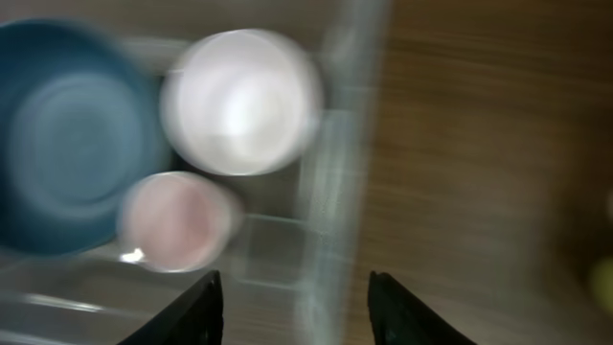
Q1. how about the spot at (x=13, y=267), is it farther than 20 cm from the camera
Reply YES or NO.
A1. YES

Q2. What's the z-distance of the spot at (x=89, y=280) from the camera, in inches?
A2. ~12.9 in

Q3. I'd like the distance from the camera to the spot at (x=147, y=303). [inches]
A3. ~12.8 in

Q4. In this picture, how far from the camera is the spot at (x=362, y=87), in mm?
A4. ~322 mm

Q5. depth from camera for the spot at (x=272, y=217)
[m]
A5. ~0.322 m

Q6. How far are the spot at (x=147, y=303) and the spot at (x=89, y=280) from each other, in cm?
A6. ~6.8 cm

